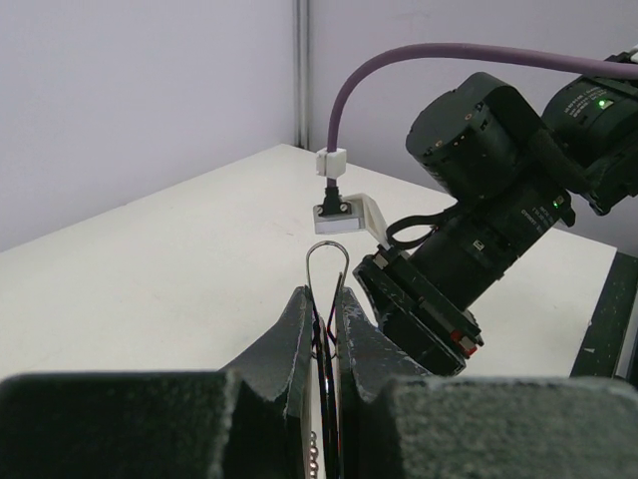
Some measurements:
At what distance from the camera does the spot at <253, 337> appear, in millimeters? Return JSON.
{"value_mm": 487}
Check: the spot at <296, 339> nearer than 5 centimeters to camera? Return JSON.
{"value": false}
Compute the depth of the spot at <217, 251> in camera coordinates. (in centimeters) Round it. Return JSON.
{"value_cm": 63}
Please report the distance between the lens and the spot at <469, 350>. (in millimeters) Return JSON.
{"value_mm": 285}
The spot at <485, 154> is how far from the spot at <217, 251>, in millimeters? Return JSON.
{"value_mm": 458}
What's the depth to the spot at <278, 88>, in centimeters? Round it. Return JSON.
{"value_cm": 92}
